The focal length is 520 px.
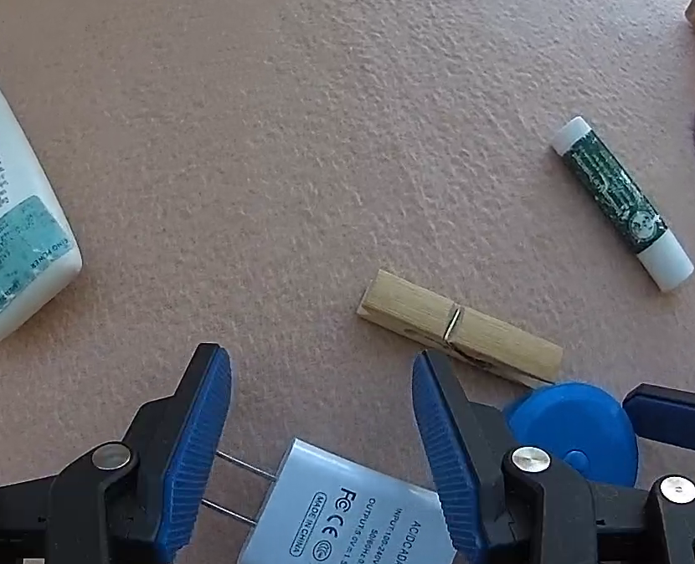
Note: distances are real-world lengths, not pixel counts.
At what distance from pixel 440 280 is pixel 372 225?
27mm

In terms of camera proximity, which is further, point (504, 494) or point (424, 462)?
point (424, 462)

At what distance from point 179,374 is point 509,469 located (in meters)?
0.091

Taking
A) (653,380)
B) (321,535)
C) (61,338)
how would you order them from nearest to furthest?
1. (321,535)
2. (61,338)
3. (653,380)

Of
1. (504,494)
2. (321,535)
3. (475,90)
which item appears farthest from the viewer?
(475,90)

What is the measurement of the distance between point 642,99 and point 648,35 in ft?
0.174

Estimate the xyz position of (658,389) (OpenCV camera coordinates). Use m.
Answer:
(0.094, 0.035, 0.134)

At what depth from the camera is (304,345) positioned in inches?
5.60

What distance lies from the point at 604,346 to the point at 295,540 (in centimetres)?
11.4

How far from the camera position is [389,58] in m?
0.178

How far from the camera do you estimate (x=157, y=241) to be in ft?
0.475

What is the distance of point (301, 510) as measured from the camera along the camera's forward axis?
10.8 centimetres

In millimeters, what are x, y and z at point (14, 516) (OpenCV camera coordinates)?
(-54, 41, 67)

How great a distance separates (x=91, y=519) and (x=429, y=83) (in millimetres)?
171

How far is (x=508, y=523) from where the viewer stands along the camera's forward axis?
2.87 inches

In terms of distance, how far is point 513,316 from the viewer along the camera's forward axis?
15.3cm

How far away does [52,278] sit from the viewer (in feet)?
0.399

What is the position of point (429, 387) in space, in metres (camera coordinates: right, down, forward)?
(0.018, 0.023, 0.111)

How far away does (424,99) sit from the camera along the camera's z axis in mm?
174

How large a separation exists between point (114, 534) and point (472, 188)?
14.3 cm

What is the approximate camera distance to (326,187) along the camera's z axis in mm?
158

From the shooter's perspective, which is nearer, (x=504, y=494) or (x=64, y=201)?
(x=504, y=494)

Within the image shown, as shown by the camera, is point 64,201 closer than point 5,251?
No
